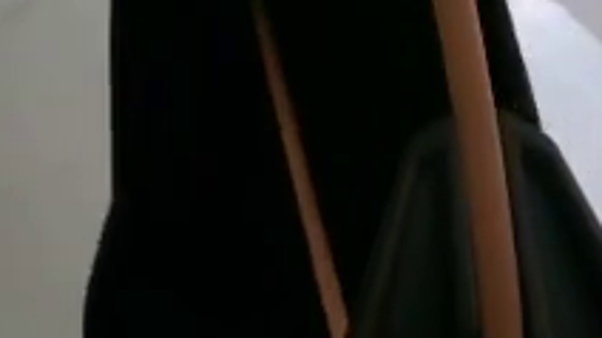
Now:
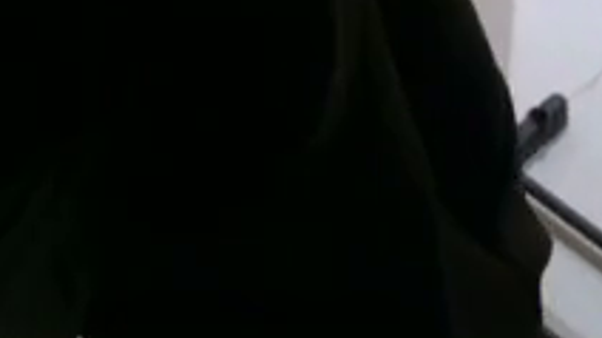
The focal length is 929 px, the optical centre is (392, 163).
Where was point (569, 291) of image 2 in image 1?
out of view
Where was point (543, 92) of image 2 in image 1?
out of view
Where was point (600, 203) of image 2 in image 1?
out of view
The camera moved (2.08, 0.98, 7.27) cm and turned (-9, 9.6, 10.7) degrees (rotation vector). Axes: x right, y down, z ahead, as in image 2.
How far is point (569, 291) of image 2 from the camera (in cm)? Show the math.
In image 1: out of view, so can't triangulate
Depth ≈ 87.4 cm
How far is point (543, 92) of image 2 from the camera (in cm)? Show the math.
In image 1: out of view, so can't triangulate
Depth ≈ 95.6 cm
